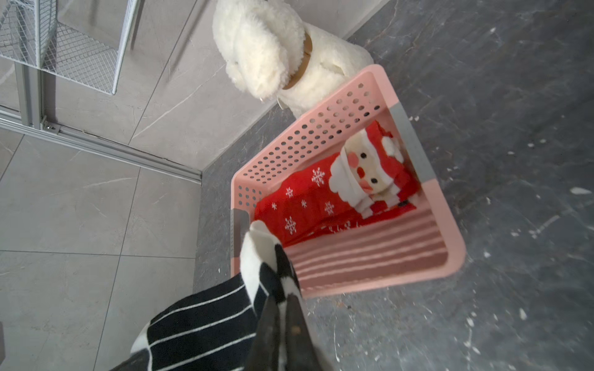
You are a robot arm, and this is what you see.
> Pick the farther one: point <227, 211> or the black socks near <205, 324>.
point <227, 211>
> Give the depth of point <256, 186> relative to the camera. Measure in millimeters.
411 mm
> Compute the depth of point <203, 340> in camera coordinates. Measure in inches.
5.9 in
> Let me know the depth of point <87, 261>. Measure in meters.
0.528 m
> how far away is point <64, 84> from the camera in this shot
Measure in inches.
18.1 in
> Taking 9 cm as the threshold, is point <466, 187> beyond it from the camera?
yep
